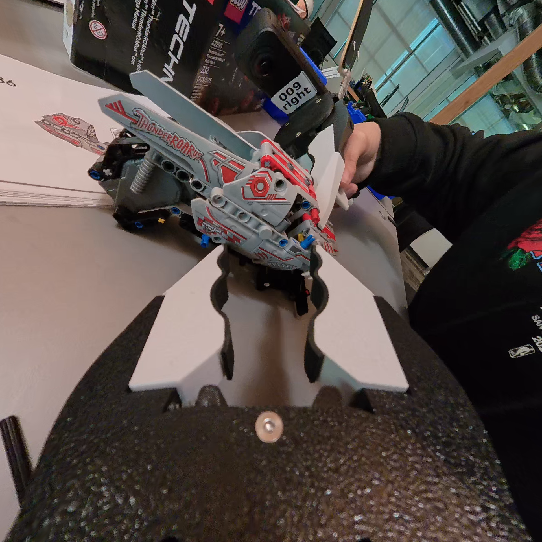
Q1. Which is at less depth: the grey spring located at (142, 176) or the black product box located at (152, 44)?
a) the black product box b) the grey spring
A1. b

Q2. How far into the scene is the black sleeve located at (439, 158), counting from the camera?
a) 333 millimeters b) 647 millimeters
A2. a

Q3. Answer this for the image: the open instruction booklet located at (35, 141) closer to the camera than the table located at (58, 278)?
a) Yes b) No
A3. b

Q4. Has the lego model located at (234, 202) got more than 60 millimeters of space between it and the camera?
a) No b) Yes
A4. b

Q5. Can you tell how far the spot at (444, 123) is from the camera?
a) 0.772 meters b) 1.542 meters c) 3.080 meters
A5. c

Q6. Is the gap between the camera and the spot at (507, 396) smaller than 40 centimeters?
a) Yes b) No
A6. a

